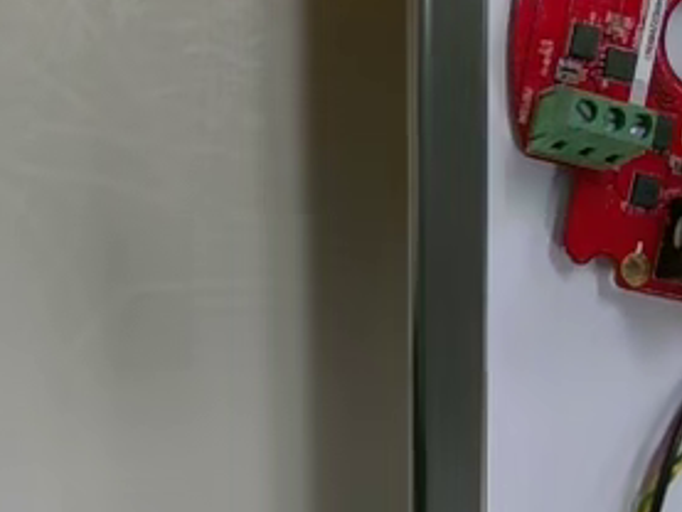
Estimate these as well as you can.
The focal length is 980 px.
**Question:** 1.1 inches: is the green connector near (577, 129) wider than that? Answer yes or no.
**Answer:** No.

